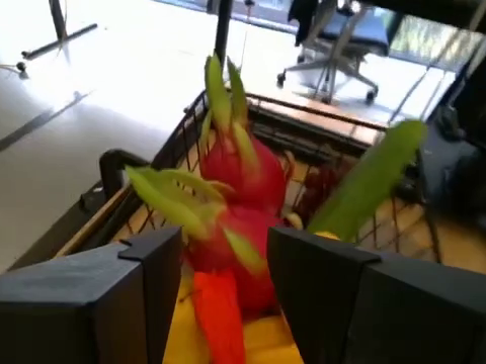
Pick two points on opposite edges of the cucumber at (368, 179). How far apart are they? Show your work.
Physical size: about 4.0 cm
Opposite edges: (352, 167), (389, 194)
Size in the image = sqrt((389 - 352)^2 + (194 - 167)^2) = 46 px
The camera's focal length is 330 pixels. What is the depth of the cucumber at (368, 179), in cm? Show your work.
Distance from the camera = focal length * physical size / size in the image = 330 * 4.0 / 46 = 28.7 cm
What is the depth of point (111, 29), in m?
3.060
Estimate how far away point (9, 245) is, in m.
1.259
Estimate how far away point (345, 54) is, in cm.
209.7
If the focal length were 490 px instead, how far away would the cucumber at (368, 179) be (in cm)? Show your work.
Distance from the camera = focal length * physical size / size in the image = 490 * 4.0 / 46 = 42.6 cm
